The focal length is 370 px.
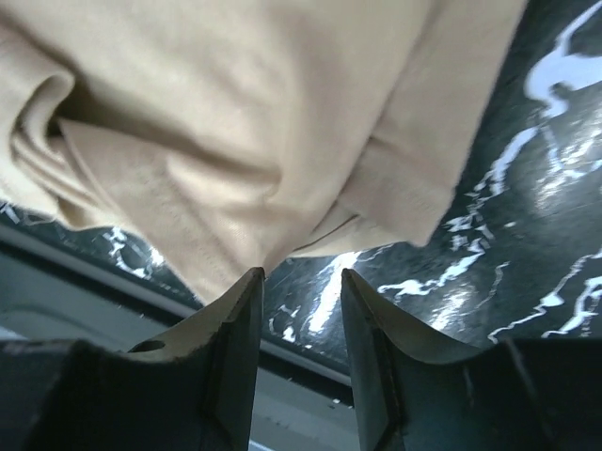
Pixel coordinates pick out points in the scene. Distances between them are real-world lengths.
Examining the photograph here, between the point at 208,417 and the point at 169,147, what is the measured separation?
0.11 m

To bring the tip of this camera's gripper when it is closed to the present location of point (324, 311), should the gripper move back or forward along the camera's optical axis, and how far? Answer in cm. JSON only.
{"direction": "forward", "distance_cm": 5.0}

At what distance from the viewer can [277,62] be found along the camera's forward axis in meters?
0.12

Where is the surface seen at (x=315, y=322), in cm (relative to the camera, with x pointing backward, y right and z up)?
(-20.7, 0.6, -5.2)

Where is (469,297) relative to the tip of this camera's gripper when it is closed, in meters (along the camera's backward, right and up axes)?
(-0.015, 0.076, -0.011)

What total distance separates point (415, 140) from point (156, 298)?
20.1 cm

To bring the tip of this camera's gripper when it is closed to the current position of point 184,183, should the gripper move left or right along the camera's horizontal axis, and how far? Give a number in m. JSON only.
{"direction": "left", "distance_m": 0.046}

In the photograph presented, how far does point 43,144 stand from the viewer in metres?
0.13

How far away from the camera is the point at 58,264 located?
10.25 inches

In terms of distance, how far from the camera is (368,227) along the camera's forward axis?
0.474ft

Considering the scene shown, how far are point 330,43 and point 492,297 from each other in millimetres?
124

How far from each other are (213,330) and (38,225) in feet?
0.69

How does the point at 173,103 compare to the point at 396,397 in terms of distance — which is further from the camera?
the point at 173,103

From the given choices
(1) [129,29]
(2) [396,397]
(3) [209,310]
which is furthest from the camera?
(1) [129,29]

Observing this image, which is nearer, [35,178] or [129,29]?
[129,29]

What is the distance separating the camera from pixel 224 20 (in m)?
0.12

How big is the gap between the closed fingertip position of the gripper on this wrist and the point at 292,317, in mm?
68

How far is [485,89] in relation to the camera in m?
0.11

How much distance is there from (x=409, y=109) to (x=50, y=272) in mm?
271

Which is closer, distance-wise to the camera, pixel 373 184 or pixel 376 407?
pixel 376 407

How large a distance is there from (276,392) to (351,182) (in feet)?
0.63

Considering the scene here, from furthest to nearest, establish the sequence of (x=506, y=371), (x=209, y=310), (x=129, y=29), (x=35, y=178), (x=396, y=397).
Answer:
(x=35, y=178) → (x=129, y=29) → (x=209, y=310) → (x=396, y=397) → (x=506, y=371)

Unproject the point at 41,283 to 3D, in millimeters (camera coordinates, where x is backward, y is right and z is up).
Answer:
(-272, -197, -40)

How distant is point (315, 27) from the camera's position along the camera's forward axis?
11.0 centimetres

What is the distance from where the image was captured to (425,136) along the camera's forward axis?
11.9cm

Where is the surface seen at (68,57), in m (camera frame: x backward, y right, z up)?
(-0.133, -0.087, 0.063)

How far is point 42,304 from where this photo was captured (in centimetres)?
29.0
